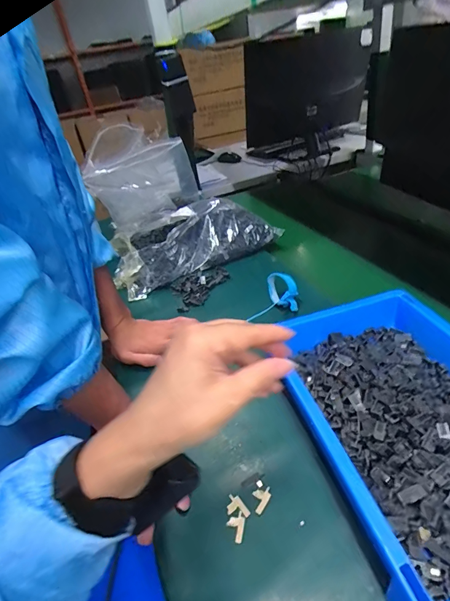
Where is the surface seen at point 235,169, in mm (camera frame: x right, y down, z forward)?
(40, -509, 1356)

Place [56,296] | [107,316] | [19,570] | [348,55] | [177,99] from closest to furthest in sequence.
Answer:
1. [19,570]
2. [56,296]
3. [107,316]
4. [177,99]
5. [348,55]

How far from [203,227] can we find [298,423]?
467 mm

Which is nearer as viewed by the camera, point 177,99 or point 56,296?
point 56,296

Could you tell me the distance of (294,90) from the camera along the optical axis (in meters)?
1.178

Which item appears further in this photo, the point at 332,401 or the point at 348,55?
the point at 348,55

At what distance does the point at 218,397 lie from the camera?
0.692ft

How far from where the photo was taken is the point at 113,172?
72.4 cm

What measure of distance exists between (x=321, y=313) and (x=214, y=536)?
0.933 ft

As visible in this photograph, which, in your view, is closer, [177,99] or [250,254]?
[250,254]

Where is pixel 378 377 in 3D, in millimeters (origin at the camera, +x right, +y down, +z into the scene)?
(179, 89, 404)

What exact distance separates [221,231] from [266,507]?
0.541m

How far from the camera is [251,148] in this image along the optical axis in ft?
4.223

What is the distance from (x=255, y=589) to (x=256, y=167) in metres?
1.267

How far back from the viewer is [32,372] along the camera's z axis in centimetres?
28.7

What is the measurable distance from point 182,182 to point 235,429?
0.650 meters

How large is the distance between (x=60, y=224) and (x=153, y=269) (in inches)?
13.19

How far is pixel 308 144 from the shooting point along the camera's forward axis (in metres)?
1.317

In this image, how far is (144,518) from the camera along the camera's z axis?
26.5 cm

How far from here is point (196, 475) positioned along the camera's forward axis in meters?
0.273

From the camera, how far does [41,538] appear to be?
209 mm

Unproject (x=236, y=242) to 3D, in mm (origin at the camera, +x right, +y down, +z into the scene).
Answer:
(26, -122, 741)

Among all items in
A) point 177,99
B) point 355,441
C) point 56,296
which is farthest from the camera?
point 177,99
